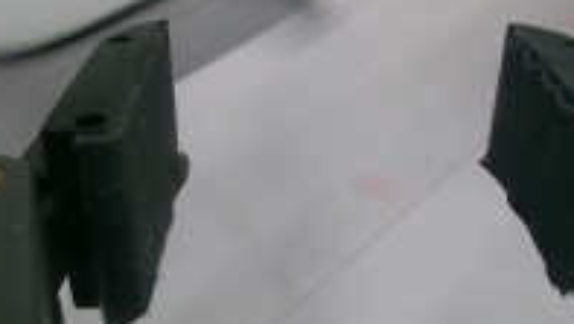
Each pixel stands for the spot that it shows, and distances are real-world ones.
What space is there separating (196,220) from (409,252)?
59 mm

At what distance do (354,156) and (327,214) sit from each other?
0.02 m

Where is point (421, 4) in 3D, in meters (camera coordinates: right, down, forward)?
(0.048, -0.057, 0.224)

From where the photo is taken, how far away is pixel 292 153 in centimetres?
18.4

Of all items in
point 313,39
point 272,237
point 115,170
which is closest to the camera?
point 115,170

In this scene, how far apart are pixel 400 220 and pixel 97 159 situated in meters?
0.12

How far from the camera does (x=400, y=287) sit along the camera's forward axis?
6.71 inches

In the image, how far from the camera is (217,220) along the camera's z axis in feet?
0.56

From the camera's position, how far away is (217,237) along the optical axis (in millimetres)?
167

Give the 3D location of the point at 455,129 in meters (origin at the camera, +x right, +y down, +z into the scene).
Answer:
(0.054, -0.010, 0.200)

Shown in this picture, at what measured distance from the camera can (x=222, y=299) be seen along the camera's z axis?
0.523 feet

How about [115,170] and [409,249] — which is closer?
[115,170]

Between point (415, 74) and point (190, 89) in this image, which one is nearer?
point (190, 89)

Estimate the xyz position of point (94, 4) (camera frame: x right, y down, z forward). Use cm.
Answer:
(-4.7, -3.8, 15.3)

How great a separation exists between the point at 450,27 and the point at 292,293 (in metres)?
0.11

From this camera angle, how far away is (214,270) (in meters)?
0.16

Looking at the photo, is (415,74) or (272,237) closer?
(272,237)

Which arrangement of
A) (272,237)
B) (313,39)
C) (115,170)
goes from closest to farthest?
(115,170) → (272,237) → (313,39)

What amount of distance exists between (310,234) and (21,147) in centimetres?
8.0

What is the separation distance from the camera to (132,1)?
0.520 feet

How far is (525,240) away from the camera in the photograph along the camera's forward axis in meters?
0.18

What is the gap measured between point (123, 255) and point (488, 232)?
4.99 inches

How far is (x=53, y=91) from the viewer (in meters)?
0.18
